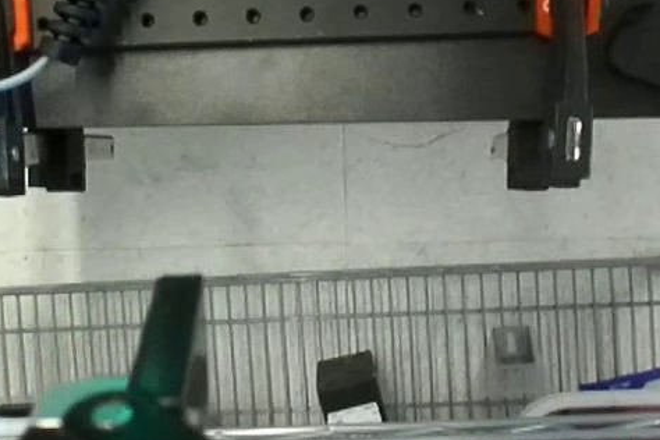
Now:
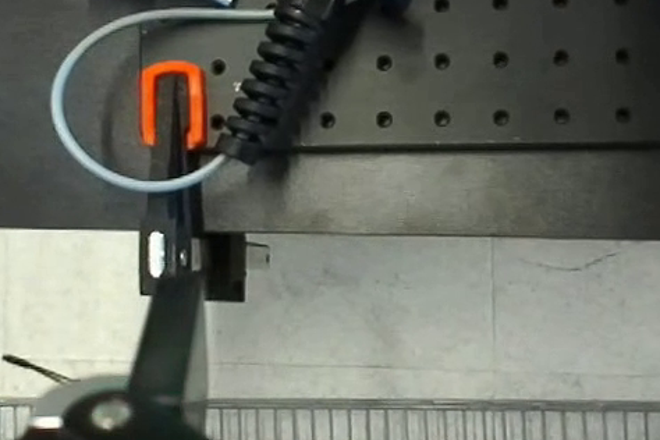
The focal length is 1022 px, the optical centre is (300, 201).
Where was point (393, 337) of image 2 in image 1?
[251, 216]
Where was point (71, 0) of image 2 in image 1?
out of view
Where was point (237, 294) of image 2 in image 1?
[77, 184]
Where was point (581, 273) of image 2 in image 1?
[427, 149]
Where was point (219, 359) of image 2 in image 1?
[83, 246]
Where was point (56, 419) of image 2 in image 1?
on the gripper
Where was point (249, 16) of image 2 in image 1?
out of view
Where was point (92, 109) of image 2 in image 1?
out of view
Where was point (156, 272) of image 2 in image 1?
out of view
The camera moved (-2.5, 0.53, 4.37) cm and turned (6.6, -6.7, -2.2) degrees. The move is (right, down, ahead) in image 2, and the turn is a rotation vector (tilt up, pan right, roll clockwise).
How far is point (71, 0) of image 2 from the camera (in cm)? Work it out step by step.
Same point in image 1: out of view, so can't triangulate
Depth by eye ~ 50.2 cm
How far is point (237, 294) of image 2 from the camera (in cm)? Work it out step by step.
Same point in image 1: (77, 184)
Lens distortion: small
Corrected for the turn = (77, 184) rotated by (-6.6, 6.7, 2.2) degrees = (198, 295)
Shift in x = 198 - 237 = -39 px
Pixels from centre = 198 - 300 = -102 px
Depth = (focal length * move right - pixels from centre * move ahead) / shift = (1022 * (-2.5) - (-102) * 4.37) / (-39) = (-2555 - (-445.74)) / (-39) = -2109.26 / (-39) = 54.1 cm
